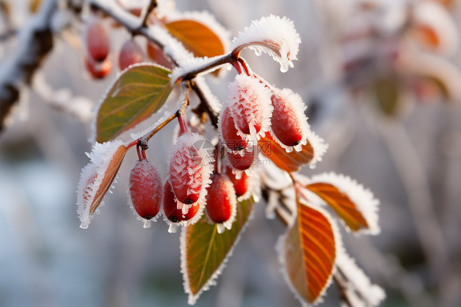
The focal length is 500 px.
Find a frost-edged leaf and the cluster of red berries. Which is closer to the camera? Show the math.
Frost-edged leaf: pixel (309, 253), depth ≈ 16.3 cm
Cluster of red berries: pixel (186, 187), depth ≈ 11.9 cm
Compare the depths: 11.9 < 16.3
Answer: cluster of red berries
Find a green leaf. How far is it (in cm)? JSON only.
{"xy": [208, 250], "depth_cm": 15.5}
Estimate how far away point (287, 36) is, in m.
0.120
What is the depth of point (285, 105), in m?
0.119
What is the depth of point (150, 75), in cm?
14.2
